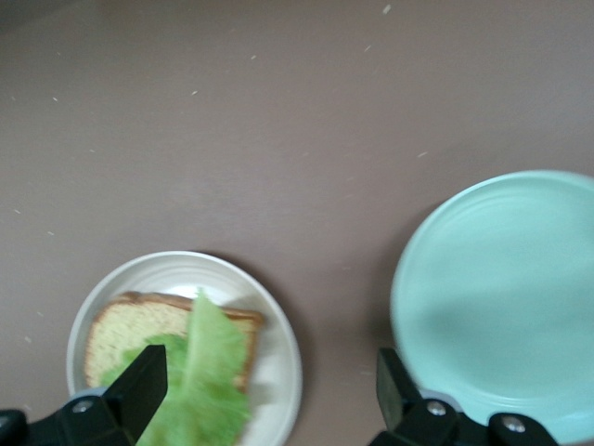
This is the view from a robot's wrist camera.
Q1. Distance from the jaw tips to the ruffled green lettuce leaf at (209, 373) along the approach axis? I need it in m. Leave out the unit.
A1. 0.092

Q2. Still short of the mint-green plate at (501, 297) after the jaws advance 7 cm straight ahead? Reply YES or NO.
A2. YES

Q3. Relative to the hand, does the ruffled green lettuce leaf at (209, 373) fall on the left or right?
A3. left

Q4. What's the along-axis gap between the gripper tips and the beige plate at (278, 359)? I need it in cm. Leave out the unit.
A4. 12.6

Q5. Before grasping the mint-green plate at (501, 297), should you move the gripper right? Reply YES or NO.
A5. YES

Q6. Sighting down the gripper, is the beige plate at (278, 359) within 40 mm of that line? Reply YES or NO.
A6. NO

